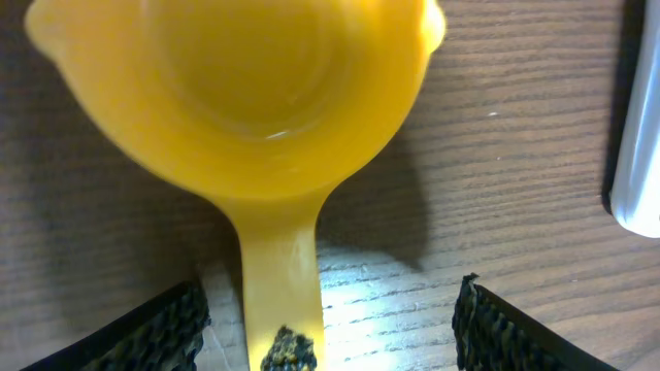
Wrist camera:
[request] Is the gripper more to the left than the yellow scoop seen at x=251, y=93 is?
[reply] No.
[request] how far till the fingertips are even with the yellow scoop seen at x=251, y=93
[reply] Roughly 1.8 centimetres.
